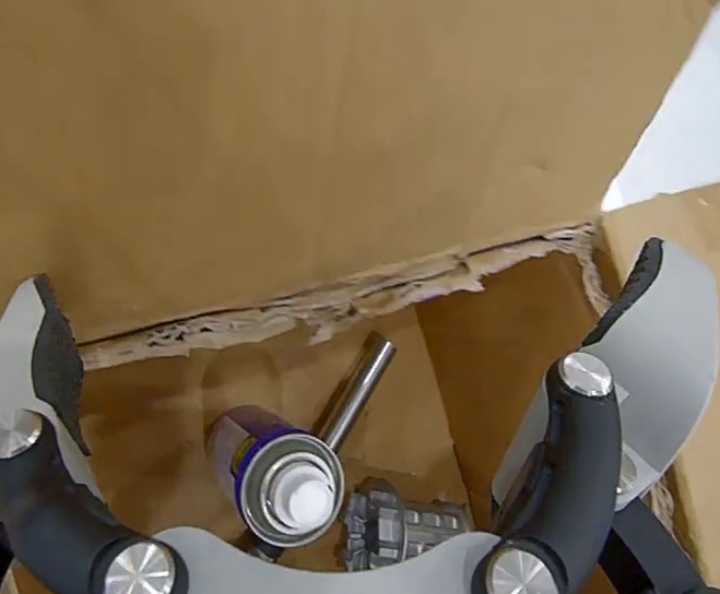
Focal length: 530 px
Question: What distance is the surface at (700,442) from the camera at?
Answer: 21 cm

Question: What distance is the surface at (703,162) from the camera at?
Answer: 151 cm

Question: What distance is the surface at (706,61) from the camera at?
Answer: 158 cm

